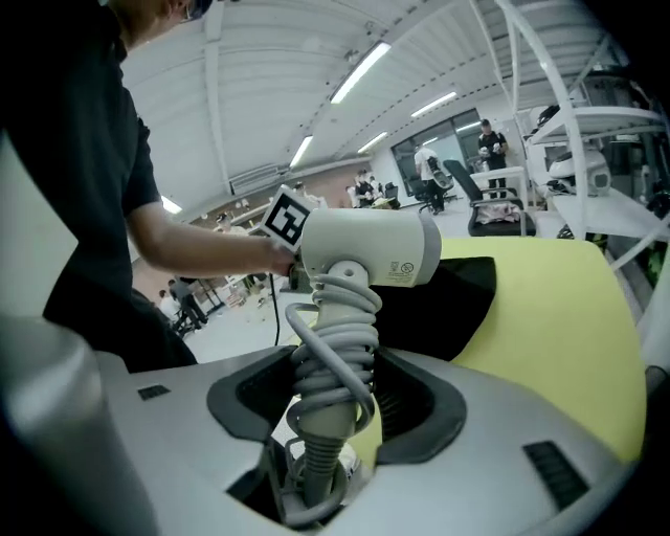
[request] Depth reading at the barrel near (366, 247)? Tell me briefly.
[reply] Around 11.5 centimetres.
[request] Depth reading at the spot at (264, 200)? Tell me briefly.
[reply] Around 405.4 centimetres.
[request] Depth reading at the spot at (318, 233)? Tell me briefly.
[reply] Around 11.6 centimetres.
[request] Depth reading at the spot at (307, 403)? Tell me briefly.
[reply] Around 7.1 centimetres.
